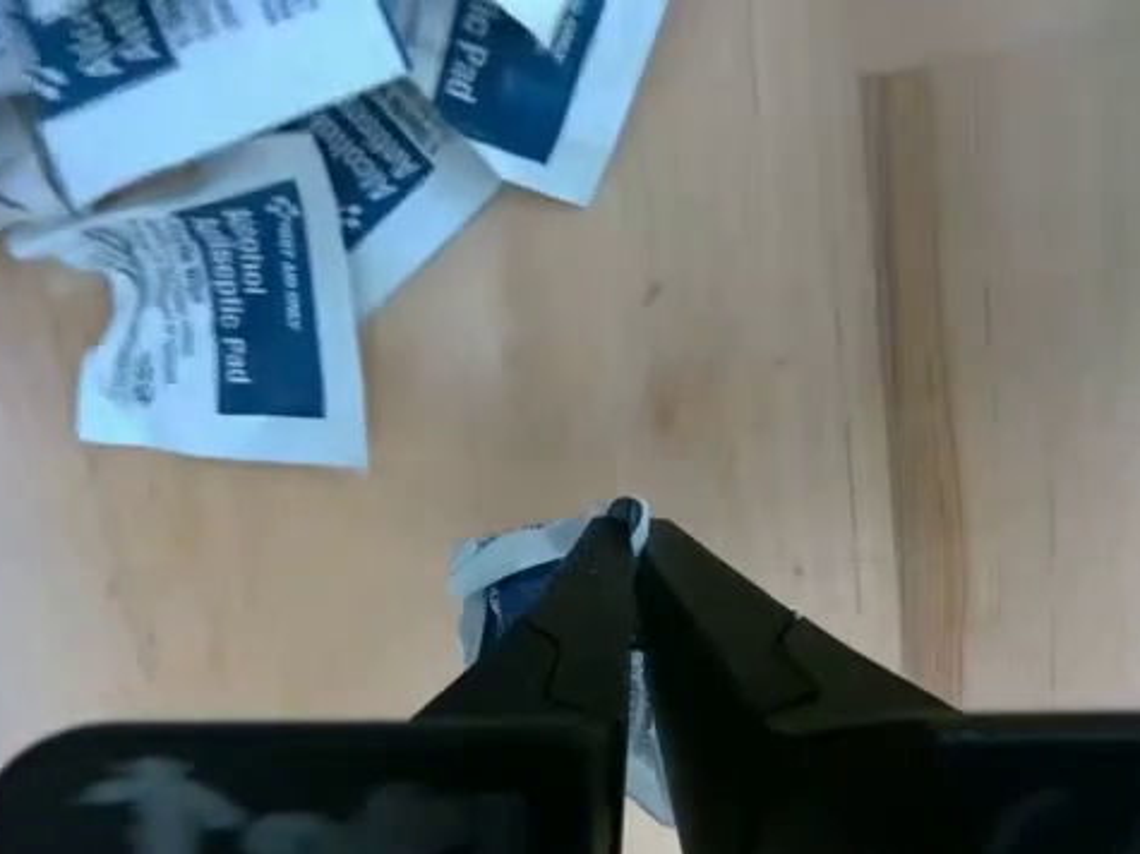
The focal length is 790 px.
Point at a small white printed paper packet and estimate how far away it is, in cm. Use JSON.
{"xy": [224, 361], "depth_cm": 12.3}
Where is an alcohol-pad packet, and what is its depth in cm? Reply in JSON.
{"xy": [164, 75], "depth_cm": 9.0}
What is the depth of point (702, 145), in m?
0.116
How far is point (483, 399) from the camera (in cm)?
12.6
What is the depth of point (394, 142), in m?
0.115
